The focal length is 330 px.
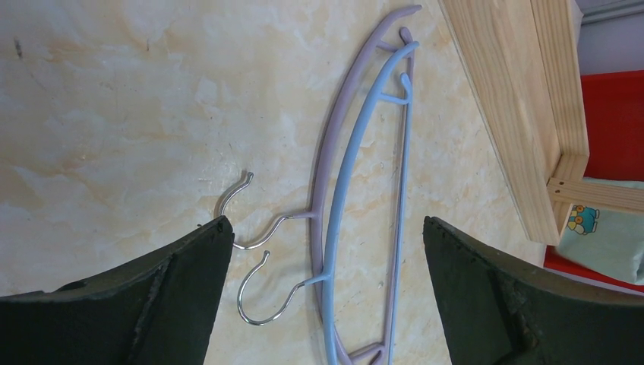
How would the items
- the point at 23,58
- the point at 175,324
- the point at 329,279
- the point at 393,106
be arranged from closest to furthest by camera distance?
the point at 175,324, the point at 23,58, the point at 329,279, the point at 393,106

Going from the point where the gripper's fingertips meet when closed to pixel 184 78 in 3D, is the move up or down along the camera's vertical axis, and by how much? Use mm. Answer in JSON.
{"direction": "up", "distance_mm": 84}

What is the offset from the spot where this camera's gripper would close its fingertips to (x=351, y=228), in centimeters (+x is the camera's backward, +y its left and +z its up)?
(-16.8, -2.3, -2.5)

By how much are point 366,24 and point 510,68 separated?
0.20 meters

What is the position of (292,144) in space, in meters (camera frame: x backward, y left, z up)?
(-0.260, 0.028, 0.030)

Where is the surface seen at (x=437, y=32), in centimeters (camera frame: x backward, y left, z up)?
(-37.2, -12.5, 17.1)

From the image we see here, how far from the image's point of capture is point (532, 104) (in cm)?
57.2

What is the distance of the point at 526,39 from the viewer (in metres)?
0.52

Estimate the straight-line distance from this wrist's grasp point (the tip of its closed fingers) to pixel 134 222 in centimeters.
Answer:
12.3

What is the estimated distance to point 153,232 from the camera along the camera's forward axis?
0.20 m

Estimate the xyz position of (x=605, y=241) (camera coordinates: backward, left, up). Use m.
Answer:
(-0.681, -0.585, -0.124)

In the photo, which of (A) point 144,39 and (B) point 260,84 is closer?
(A) point 144,39

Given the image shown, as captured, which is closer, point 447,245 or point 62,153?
point 447,245

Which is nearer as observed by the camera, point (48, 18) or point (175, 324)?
point (175, 324)

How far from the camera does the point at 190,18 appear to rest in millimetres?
200

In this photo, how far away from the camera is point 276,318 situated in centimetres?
27.0

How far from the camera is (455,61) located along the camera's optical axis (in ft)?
1.32

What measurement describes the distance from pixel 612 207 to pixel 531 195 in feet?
0.64

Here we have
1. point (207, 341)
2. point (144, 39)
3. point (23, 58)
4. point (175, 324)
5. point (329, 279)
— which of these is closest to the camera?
point (175, 324)

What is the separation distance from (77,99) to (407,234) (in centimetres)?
32.2

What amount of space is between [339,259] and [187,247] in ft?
0.73

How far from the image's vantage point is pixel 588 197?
24.58 inches

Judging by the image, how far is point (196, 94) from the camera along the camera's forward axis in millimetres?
208

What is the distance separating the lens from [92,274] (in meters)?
0.18

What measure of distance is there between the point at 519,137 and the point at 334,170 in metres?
0.32

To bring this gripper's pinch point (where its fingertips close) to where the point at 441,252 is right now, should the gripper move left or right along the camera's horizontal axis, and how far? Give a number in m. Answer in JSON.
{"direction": "right", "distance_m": 0.044}

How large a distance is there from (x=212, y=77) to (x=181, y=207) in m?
0.09
